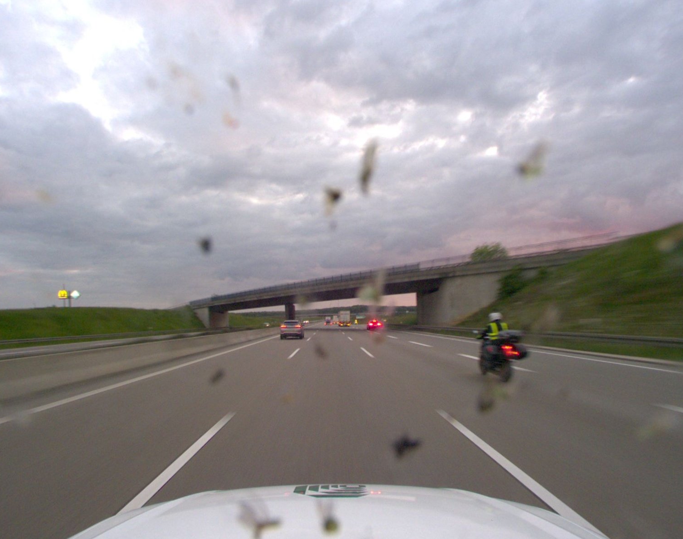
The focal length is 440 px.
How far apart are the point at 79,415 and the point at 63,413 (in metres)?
0.43

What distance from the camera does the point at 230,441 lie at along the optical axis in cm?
536

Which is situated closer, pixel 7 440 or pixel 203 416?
pixel 7 440

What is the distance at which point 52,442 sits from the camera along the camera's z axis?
518cm

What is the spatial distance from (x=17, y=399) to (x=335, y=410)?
652 cm

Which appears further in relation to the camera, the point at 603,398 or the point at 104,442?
the point at 603,398

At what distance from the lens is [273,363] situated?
49.5 ft

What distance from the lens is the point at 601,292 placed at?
27.8 meters

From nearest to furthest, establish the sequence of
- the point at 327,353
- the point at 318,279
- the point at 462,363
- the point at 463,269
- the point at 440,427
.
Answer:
the point at 440,427 → the point at 462,363 → the point at 327,353 → the point at 463,269 → the point at 318,279

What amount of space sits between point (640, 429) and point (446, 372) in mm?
6529

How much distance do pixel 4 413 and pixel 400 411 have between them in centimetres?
660

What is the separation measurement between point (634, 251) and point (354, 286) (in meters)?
38.9

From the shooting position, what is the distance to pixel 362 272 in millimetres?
63574

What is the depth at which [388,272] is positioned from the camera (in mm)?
59570

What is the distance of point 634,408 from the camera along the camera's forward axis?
7147mm

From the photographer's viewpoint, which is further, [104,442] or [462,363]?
[462,363]

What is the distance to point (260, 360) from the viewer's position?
16380 millimetres

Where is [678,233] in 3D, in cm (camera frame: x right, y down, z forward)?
(2122, -213, 2926)

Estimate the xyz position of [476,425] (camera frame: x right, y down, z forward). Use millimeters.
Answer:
(1840, 2131, 5959)

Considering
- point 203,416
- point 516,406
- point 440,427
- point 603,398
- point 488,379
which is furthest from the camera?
point 488,379

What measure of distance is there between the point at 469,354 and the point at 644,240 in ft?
71.8

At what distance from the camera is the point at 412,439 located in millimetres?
5265

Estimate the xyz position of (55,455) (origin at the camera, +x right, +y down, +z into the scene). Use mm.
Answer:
(-3255, 2082, 4687)
